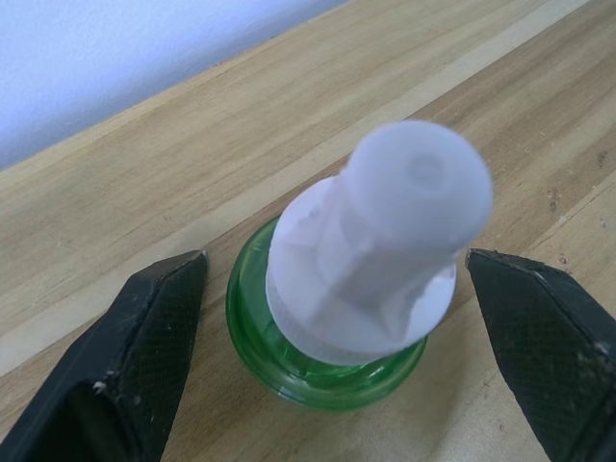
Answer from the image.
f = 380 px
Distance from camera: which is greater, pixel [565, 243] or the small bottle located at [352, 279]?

pixel [565, 243]

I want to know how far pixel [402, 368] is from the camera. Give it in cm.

8.5cm

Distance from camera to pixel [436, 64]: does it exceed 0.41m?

no

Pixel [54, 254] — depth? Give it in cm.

11.6cm

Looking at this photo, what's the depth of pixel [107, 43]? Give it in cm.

17.1cm

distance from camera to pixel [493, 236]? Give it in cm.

13.0cm

